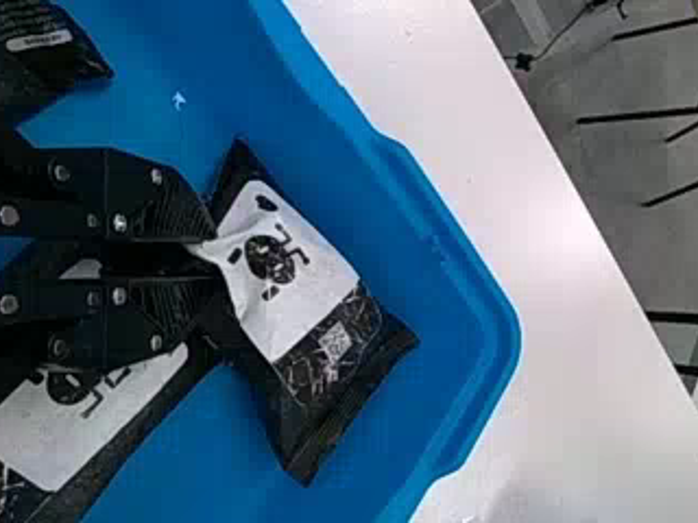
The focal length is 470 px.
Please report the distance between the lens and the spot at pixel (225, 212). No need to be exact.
0.20 m
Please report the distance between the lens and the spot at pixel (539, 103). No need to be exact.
1.60 m
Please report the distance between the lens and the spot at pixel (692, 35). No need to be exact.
2.27 m
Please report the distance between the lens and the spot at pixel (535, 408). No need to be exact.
0.34 m
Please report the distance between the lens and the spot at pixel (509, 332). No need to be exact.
0.22 m
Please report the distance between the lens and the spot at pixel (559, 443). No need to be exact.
0.36 m
